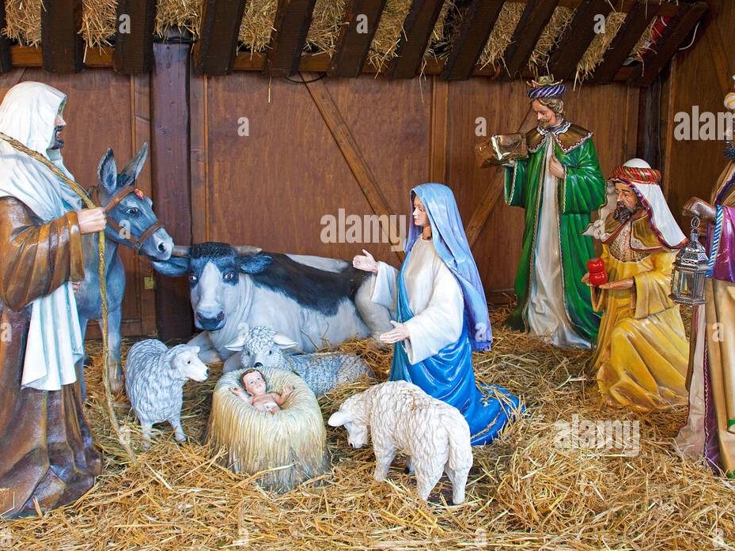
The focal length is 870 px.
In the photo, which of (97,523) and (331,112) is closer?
(97,523)

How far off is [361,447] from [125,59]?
10.9 feet

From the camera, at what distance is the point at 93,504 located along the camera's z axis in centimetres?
420

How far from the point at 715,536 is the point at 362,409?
178 cm

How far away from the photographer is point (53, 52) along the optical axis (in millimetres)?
6060

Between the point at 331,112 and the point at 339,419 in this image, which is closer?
the point at 339,419

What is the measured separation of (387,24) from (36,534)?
4468 mm

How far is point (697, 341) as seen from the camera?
452 centimetres

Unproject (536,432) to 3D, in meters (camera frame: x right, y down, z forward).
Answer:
(0.97, 0.90, 5.05)

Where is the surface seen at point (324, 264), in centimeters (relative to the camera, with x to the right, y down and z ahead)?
(-32, -8, 659)

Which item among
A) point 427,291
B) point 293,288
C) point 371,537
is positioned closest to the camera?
point 371,537

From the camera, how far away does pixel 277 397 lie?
15.4ft

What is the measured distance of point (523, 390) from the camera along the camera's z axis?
19.1 ft

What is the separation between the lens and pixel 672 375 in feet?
17.4

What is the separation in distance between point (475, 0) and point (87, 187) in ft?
10.7

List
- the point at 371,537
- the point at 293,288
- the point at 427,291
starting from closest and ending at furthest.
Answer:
the point at 371,537 → the point at 427,291 → the point at 293,288

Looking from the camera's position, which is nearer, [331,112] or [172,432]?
[172,432]

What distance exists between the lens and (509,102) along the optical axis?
770 centimetres

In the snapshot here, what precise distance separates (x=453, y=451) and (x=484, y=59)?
407 cm

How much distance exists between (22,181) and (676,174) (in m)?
6.14

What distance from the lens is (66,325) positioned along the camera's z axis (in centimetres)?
401

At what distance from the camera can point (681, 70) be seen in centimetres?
792

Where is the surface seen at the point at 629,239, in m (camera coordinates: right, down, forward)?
(1.58, -0.22, 5.28)
